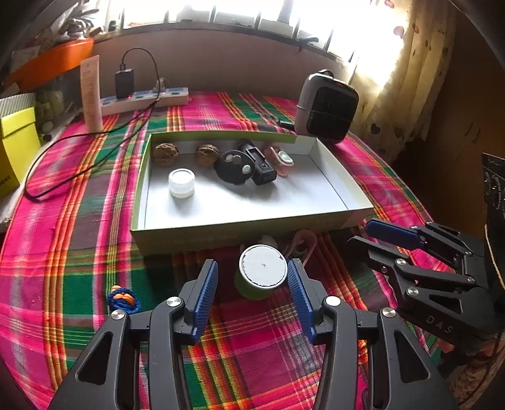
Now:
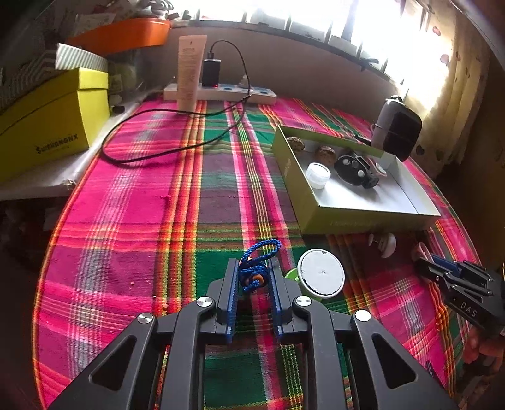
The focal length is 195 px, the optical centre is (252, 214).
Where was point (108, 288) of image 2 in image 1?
[23, 305]
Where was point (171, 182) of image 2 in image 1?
[59, 213]
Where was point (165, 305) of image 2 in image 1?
[47, 317]
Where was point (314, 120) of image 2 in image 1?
[229, 112]
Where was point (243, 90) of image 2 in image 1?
[154, 95]
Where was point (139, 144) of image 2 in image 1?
[49, 177]
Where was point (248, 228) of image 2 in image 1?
[99, 252]
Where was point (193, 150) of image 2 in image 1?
[81, 177]
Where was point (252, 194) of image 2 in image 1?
[112, 216]
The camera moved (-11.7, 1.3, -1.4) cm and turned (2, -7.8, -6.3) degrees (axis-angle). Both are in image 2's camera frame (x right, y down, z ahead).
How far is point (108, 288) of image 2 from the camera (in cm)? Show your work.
Same point in image 1: (23, 305)
Lens distortion: too large to triangulate
Depth by eye ≈ 10.4 cm
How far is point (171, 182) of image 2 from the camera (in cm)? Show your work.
Same point in image 1: (59, 213)
Lens distortion: too large to triangulate
Depth by eye ≈ 18.0 cm
